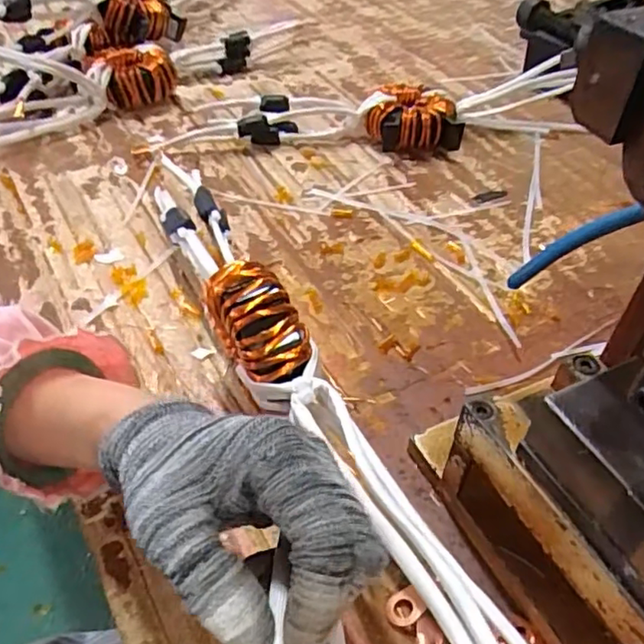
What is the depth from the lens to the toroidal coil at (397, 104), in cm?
63.6
